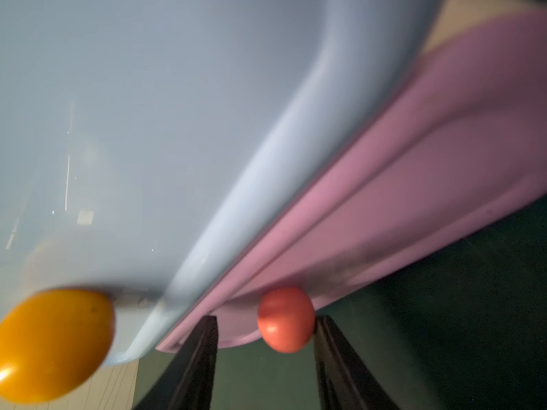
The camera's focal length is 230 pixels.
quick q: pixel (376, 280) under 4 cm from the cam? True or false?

false

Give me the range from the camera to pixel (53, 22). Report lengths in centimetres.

Around 3.1 cm.

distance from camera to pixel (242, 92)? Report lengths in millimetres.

Looks like 41 mm.

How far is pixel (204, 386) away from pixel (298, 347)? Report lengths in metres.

Best guess: 0.037 m.

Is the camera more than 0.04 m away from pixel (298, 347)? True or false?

true

